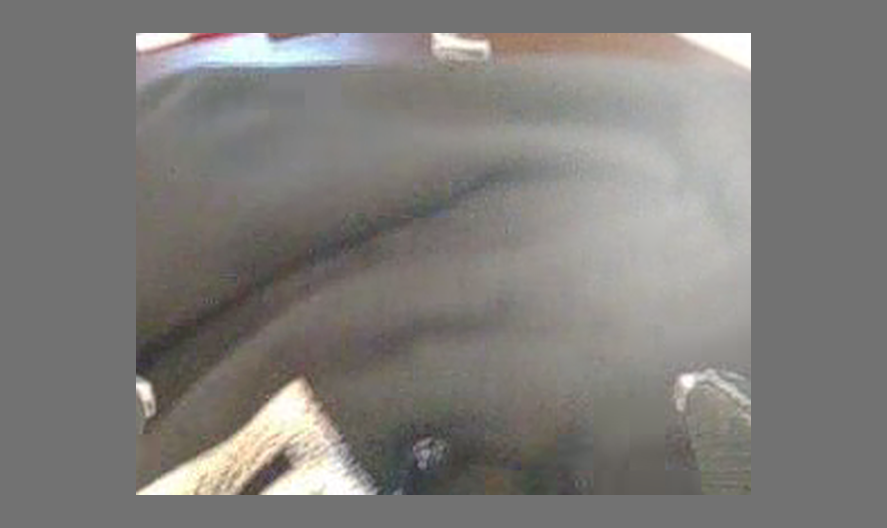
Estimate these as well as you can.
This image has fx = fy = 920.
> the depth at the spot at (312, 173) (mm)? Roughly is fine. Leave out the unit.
219
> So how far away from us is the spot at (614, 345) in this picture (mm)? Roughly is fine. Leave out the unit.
192
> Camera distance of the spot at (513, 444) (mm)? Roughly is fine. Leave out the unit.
196
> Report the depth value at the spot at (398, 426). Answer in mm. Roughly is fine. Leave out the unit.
202
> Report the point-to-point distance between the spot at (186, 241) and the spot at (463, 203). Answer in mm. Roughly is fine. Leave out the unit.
67
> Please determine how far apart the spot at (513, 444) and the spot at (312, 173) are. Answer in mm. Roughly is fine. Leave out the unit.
78
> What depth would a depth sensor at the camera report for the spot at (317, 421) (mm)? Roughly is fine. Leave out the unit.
205
